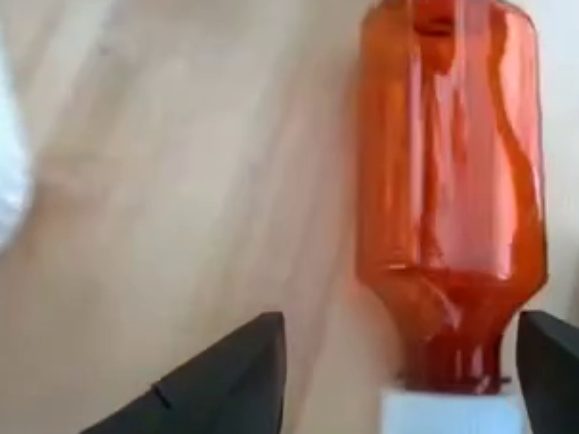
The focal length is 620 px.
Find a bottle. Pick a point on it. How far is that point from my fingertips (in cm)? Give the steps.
Where the fingertips would meet: at (407, 333), depth ≈ 11.0 cm
Bottle: at (453, 184), depth ≈ 13.3 cm
Ahead = object depth - fingertip depth = 13.3 - 11.0 = 2.3 cm
Right of the fingertips ≈ 1.2 cm
Down from the fingertips ≈ -2.8 cm
Straight-line distance = √(ahead² + right² + down²) = √(2.3² + 1.2² + (-2.8)²) = 3.8 cm
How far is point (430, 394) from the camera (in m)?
0.13
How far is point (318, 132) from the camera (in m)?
0.16
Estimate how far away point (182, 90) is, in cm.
15.4
